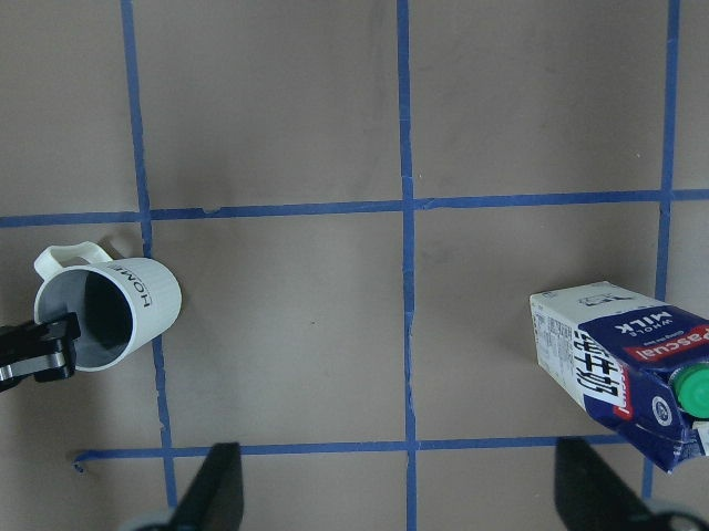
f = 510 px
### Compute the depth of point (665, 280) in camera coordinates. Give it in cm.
around 48.4 cm

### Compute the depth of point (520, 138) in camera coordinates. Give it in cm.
around 46.3 cm

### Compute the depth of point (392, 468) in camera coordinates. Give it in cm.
around 51.8 cm

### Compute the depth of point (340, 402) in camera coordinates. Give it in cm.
around 50.6 cm

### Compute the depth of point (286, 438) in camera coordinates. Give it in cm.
around 51.3 cm

